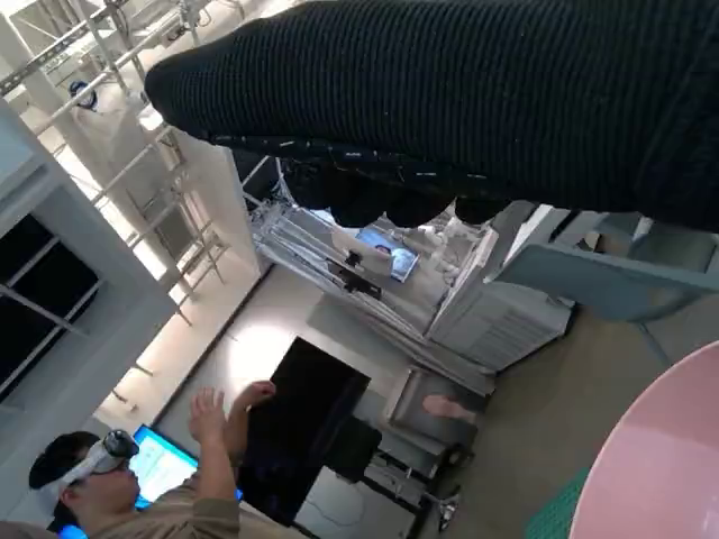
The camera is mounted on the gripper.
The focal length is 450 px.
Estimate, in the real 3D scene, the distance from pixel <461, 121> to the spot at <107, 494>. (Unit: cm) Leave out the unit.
116.3
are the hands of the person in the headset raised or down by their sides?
raised up in front
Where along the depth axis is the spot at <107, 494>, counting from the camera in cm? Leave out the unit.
96.1
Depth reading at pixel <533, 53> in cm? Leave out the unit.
6.7
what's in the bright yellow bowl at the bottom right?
that rounded item is pink, not yellow
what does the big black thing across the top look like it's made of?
it looks like ribbed knit fabric.
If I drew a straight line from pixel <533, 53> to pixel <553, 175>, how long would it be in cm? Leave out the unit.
1.9
